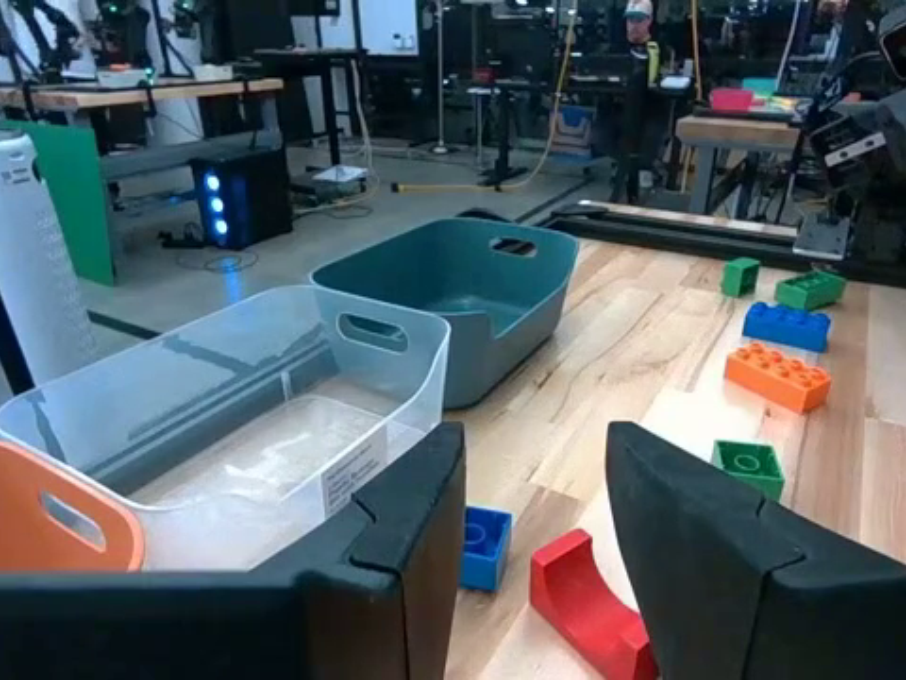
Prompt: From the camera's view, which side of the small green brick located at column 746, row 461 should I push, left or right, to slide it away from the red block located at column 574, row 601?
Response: left

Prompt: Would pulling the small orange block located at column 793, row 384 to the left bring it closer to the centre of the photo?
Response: yes

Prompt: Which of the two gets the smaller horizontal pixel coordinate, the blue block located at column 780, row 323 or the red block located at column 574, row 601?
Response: the red block

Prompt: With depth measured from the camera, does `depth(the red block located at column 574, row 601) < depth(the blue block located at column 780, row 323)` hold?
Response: yes

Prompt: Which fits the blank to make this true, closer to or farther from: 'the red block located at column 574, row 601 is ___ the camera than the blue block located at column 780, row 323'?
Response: closer to

